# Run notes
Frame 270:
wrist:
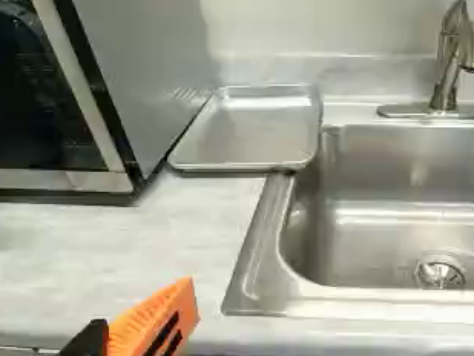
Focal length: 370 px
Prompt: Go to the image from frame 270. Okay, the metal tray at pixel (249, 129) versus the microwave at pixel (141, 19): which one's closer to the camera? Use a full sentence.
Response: Of the metal tray at pixel (249, 129) and the microwave at pixel (141, 19), the camera is closer to the microwave.

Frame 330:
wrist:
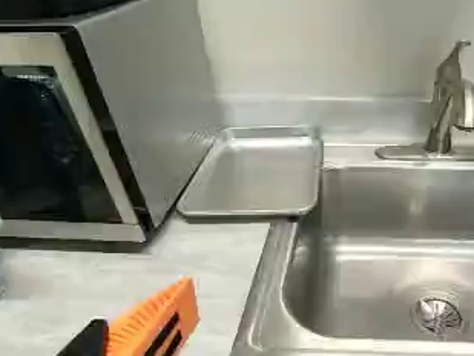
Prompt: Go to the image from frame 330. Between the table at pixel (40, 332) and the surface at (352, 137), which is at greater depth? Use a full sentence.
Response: Of the table at pixel (40, 332) and the surface at (352, 137), the one farther from the camera is the surface at (352, 137).

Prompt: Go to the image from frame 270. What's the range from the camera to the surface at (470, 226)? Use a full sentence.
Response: Seen from the camera, the surface at (470, 226) lies at a depth of 66.1 centimetres.

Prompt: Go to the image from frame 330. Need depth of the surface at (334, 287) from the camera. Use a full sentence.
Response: The surface at (334, 287) has a depth from the camera of 70.7 centimetres.

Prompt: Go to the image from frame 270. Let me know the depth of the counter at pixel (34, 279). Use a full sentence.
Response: The photo places the counter at pixel (34, 279) at a depth of 50.2 centimetres.

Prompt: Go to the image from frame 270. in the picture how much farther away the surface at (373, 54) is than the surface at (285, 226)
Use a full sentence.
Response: With the surface at (285, 226) set to zero depth, the surface at (373, 54) sits at 24.5 centimetres.

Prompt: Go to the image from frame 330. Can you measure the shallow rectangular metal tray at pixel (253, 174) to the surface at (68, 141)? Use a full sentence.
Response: A straight line from the shallow rectangular metal tray at pixel (253, 174) to the surface at (68, 141) would be 32.1 centimetres long.

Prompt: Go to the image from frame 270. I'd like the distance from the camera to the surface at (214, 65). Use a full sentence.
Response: The camera sees the surface at (214, 65) at a depth of 84.7 centimetres.

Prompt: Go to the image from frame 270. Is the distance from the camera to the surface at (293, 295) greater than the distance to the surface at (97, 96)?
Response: No.

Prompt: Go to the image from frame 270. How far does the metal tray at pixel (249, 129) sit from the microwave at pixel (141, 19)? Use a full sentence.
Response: The real-world distance between the microwave at pixel (141, 19) and the metal tray at pixel (249, 129) is approximately 24.1 centimetres.

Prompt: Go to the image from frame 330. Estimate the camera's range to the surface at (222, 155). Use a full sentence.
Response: The photo places the surface at (222, 155) at a depth of 82.4 centimetres.

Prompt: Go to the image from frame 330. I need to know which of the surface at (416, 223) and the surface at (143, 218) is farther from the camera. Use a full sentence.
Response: Between the surface at (416, 223) and the surface at (143, 218), the object deeper in the scene is the surface at (416, 223).

